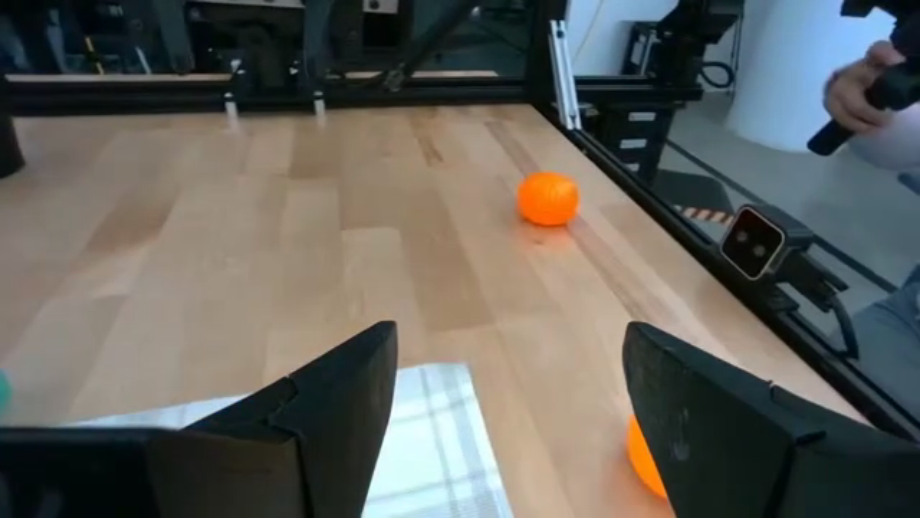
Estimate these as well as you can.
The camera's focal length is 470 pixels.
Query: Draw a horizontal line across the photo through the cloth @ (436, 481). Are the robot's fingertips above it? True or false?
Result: True.
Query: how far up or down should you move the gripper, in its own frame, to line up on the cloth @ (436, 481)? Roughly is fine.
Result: The up/down offset of the cloth @ (436, 481) from the tool axis, in gripper coordinates, is 11 cm down.
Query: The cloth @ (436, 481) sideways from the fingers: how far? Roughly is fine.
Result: 2 cm left.
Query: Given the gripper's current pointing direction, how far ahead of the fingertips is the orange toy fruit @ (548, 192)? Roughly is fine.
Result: Approx. 29 cm.
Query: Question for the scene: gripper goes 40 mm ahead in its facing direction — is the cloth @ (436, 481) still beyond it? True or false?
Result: True.
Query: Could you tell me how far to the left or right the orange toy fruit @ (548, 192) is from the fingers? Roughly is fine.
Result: 6 cm right to line up with the orange toy fruit @ (548, 192).
